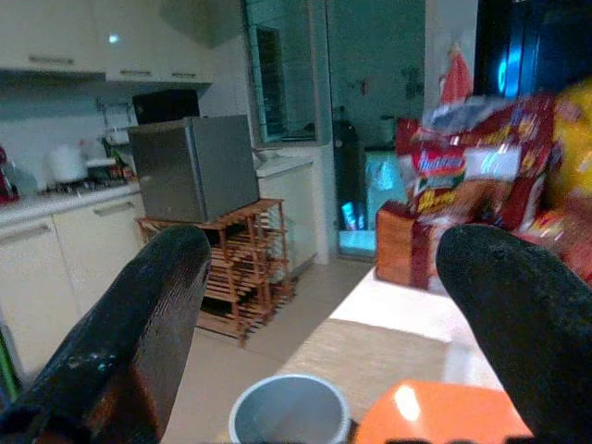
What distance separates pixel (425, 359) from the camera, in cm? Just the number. 42.1
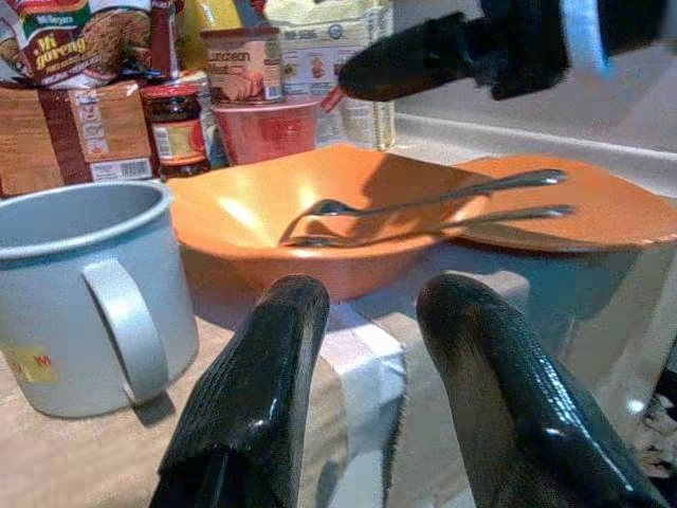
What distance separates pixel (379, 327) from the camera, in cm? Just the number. 24.0
